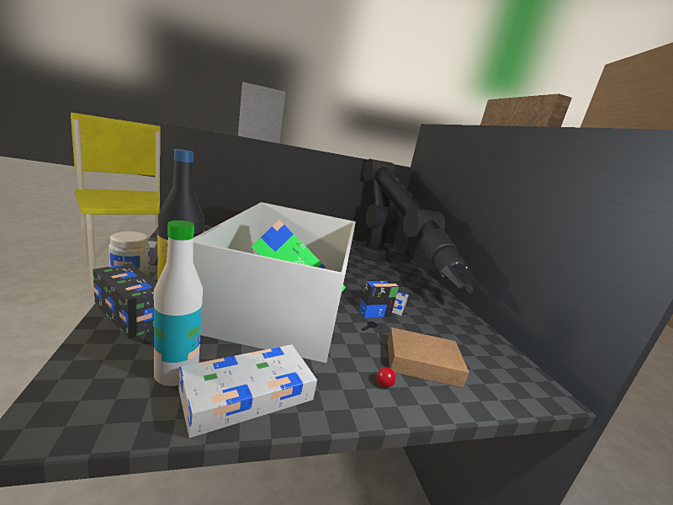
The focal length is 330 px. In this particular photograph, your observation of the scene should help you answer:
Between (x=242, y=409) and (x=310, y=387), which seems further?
(x=310, y=387)

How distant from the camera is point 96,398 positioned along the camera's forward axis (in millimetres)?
425

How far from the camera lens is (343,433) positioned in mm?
444

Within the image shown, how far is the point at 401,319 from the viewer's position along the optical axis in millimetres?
774

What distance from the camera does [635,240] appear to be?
54.2 centimetres

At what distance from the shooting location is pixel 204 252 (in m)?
0.532

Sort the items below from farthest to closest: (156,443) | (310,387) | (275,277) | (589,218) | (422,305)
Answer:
(422,305) → (589,218) → (275,277) → (310,387) → (156,443)

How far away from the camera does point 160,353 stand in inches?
17.69

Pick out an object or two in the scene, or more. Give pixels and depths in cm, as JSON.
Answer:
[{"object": "bottle", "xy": [177, 307], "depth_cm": 42.6}, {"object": "box", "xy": [125, 298], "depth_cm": 52.1}]

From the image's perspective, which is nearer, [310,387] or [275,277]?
[310,387]

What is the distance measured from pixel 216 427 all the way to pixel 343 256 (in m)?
0.563

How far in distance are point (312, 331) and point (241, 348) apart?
0.129 m

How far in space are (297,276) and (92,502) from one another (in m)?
0.876

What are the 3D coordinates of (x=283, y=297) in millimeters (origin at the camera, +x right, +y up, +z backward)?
(-88, -74, -544)

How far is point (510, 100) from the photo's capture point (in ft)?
5.322

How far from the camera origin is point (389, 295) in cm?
74.9

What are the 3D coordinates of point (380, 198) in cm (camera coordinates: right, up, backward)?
(15.0, 18.4, -111.4)

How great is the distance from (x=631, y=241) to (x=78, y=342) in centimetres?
90.6
